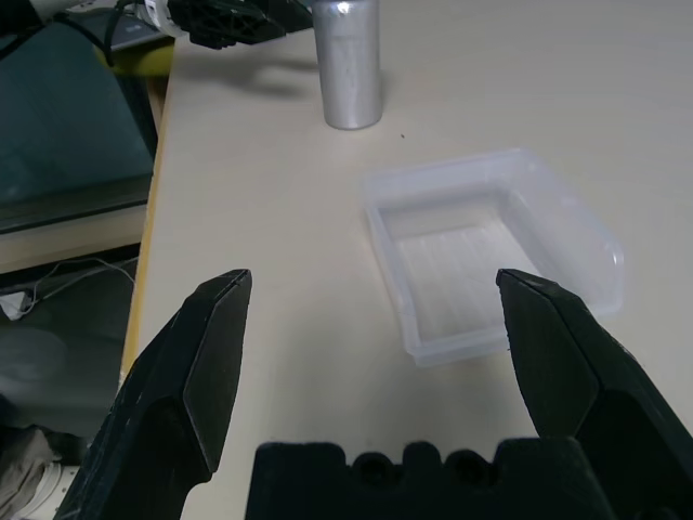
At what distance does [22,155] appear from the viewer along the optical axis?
1258 millimetres

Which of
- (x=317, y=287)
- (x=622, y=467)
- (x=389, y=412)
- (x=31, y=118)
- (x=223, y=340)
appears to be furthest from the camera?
(x=31, y=118)

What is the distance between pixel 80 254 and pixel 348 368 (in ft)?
4.637

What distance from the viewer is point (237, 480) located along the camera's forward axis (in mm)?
163

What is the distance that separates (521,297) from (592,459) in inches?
1.64

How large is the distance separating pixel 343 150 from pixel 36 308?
4.130 ft

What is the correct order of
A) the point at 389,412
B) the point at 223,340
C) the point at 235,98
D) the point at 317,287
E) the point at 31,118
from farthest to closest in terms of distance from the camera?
the point at 31,118 → the point at 235,98 → the point at 317,287 → the point at 389,412 → the point at 223,340

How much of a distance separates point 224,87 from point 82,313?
3.370 feet

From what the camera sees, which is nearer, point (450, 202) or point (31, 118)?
point (450, 202)

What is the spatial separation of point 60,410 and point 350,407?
13.51 inches

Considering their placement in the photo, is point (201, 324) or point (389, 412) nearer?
point (201, 324)

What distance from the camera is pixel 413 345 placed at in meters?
0.198

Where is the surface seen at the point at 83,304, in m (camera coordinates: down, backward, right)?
(0.134, -1.260, -0.752)

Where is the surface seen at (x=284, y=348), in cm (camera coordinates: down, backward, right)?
(4.3, -20.7, -2.6)

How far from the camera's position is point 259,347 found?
0.209 metres

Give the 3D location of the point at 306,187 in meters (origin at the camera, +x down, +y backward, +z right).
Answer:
(-0.052, -0.312, -0.023)

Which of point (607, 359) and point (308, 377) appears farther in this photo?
point (308, 377)

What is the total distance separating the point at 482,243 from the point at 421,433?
125 mm

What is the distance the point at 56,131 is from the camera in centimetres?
124.4

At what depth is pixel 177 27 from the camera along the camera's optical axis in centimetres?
36.2

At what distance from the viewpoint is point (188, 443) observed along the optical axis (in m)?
0.081

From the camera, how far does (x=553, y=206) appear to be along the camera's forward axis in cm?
25.0

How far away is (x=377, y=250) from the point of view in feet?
0.817
